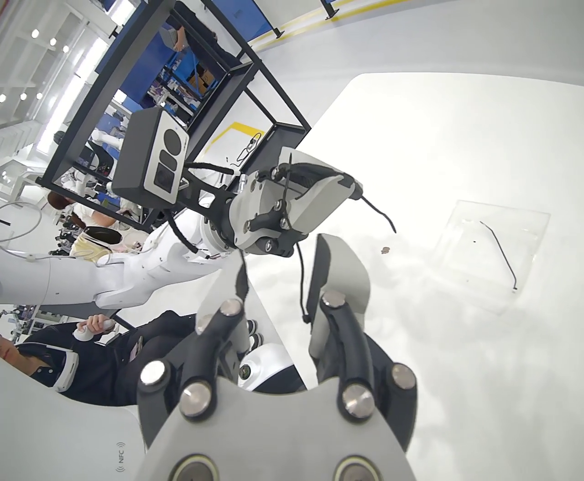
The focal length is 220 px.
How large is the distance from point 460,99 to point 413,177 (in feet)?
0.584

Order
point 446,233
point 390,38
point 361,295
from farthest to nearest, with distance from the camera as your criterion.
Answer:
point 390,38 → point 446,233 → point 361,295

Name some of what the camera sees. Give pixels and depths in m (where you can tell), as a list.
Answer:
- clear plastic sheet [524, 218]
- strap [302, 279]: 0.425 m

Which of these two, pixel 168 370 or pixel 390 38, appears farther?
pixel 390 38

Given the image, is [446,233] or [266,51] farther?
[266,51]

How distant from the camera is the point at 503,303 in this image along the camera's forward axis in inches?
9.15

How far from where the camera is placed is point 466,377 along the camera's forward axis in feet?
0.750

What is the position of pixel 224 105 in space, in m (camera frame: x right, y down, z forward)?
(-0.215, -0.517, 0.820)

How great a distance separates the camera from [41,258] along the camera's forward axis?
0.342 m

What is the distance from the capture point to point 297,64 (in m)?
2.611

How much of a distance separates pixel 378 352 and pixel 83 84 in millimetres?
6082

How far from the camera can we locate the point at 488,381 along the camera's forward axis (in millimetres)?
215

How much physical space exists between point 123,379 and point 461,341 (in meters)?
1.056

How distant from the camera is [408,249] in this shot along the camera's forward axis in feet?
1.071

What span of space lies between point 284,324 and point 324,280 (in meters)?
0.352

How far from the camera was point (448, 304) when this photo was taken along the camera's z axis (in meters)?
0.267

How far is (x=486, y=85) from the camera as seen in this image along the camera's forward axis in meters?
0.341

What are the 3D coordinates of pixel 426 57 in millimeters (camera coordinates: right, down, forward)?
(982, -1243, 1345)
